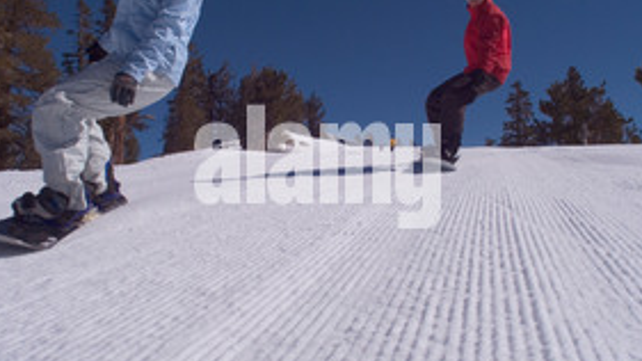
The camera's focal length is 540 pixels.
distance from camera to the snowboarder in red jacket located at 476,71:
449 cm
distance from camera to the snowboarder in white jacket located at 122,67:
233 cm
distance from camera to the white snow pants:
234 cm
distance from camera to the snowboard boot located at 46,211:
219 cm
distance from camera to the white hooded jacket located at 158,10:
251 cm
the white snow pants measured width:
37 cm
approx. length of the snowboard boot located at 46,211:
30 cm
